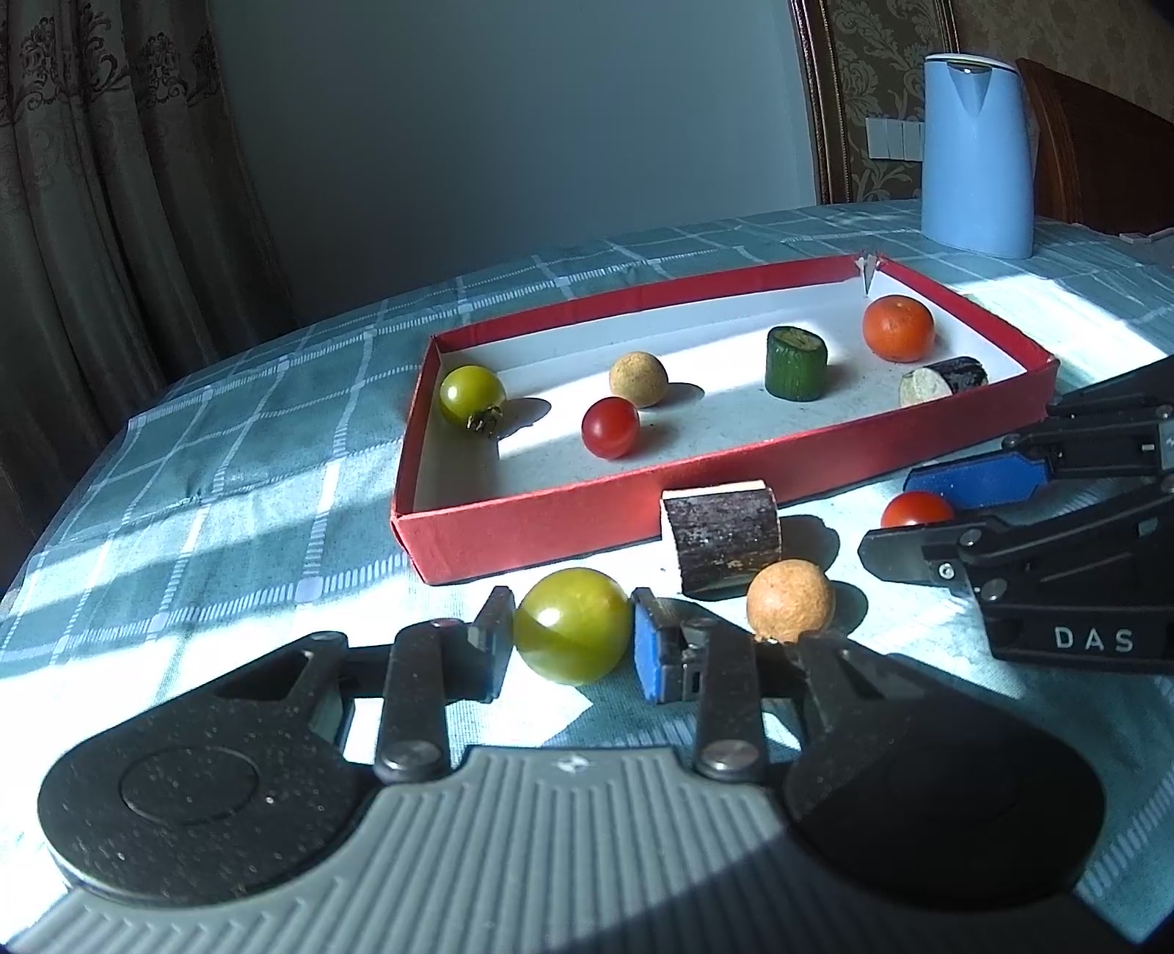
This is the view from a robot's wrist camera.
| breadth of the yellow-green tomato at (573, 624) | 3.2 centimeters |
| distance the checked tablecloth at (243, 514) to the yellow-green tomato at (573, 624) | 23.0 centimeters |
